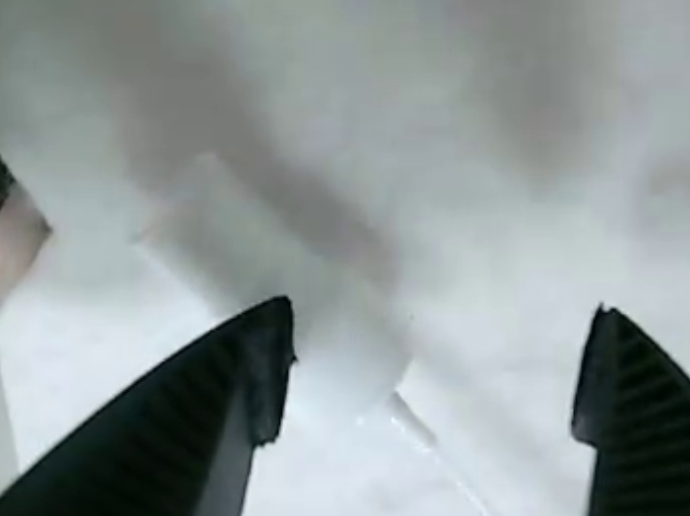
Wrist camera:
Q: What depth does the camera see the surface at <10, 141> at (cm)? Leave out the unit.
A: 15.5
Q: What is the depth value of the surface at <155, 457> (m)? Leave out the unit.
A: 0.104
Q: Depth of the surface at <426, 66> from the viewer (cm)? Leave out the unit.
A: 14.0
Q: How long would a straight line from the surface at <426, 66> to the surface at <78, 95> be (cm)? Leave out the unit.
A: 5.9
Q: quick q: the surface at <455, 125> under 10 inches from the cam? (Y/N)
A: Y
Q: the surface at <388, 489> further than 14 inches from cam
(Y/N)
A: N
